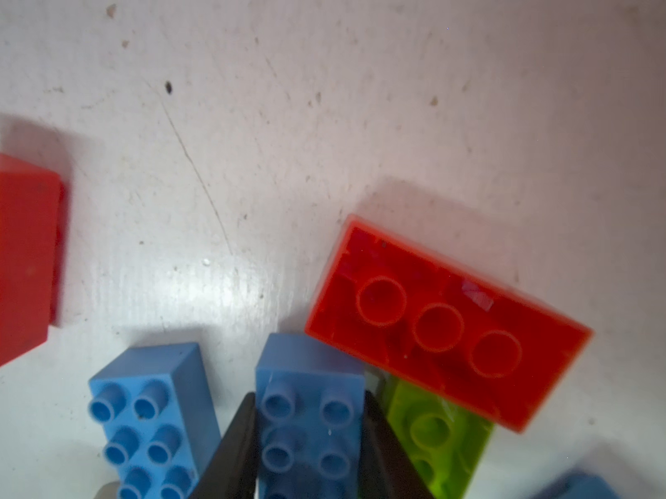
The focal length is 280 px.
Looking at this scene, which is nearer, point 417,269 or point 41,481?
point 417,269

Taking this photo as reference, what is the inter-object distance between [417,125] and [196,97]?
0.229 ft

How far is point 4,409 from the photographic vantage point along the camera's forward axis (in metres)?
0.113

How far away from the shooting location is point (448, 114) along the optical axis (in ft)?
0.284

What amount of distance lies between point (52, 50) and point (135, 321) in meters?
0.092

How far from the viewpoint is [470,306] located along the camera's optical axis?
77 mm

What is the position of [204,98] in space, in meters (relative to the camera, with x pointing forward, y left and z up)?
(0.086, 0.042, 0.045)

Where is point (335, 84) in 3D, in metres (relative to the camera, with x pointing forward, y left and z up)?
(0.085, 0.000, 0.047)

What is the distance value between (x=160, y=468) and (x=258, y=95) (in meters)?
0.124

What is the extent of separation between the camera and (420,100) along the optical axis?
8.6 cm

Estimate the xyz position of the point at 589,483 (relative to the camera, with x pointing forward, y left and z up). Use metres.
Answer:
(0.105, -0.085, -0.073)

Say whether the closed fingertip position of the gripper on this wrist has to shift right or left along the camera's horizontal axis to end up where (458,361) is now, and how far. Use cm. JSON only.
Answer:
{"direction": "right", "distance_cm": 4.5}

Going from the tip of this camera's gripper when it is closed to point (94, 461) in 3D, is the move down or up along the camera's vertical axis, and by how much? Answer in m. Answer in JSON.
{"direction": "down", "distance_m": 0.041}

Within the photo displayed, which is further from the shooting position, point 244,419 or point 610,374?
point 610,374

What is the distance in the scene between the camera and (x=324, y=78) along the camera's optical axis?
8.5cm

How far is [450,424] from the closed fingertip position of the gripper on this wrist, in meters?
0.049

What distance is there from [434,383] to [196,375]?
82mm

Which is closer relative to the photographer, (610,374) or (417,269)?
(417,269)

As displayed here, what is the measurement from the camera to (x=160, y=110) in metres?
0.086

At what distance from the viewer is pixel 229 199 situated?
0.092 meters

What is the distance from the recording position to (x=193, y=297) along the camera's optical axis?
10.0cm

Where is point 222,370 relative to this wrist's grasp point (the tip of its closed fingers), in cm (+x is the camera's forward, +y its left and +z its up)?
(1.2, 3.2, 0.6)

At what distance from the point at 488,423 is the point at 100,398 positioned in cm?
12.2

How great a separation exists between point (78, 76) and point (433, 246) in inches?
5.07

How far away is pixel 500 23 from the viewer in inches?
3.22
